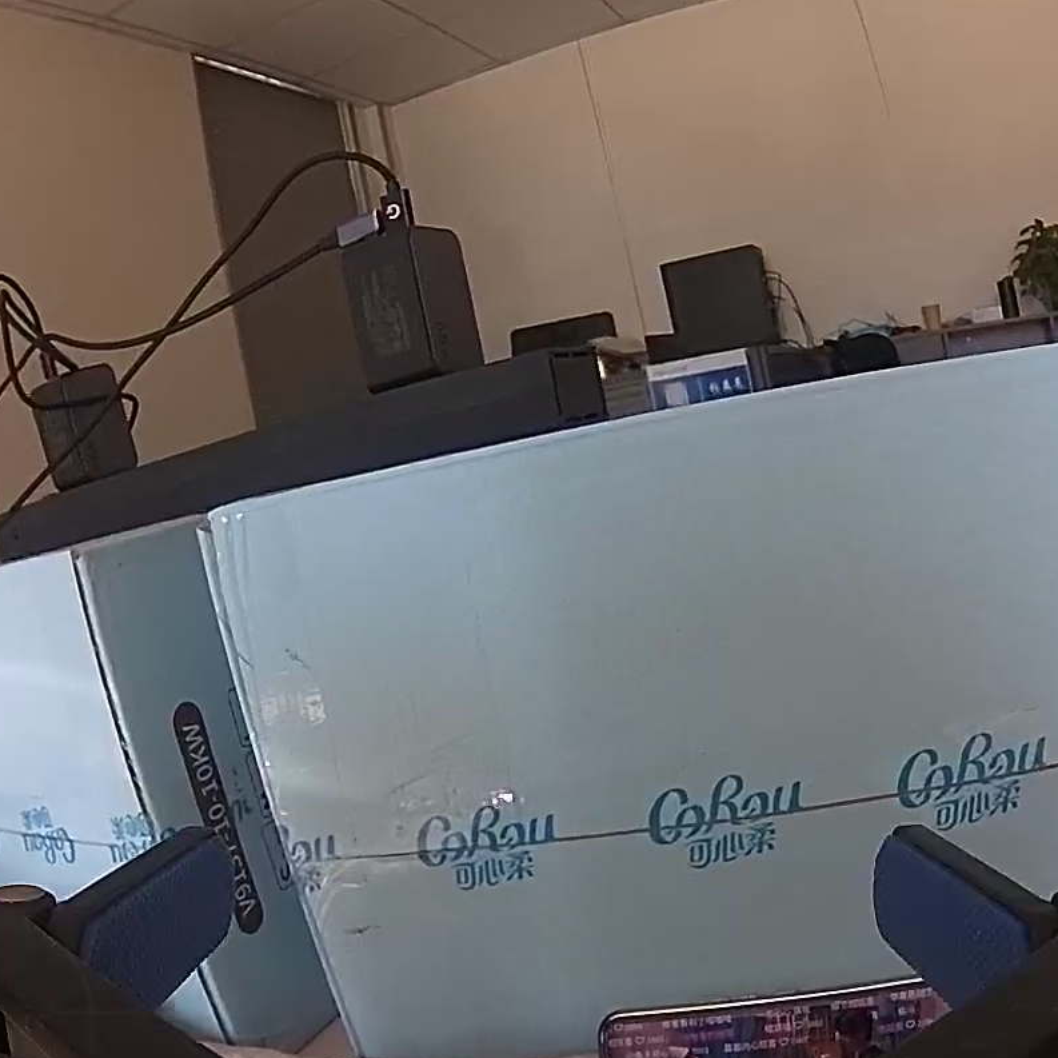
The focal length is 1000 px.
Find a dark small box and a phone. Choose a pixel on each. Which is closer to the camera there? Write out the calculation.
Dark small box: at (406, 284), depth ≈ 40.4 cm
Phone: at (762, 1054), depth ≈ 33.8 cm
Compare the depths: 33.8 < 40.4
Answer: phone
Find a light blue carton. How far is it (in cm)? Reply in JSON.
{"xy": [598, 711], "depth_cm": 34.3}
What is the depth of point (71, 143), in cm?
259.9
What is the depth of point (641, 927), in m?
0.355
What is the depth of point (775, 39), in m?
3.507
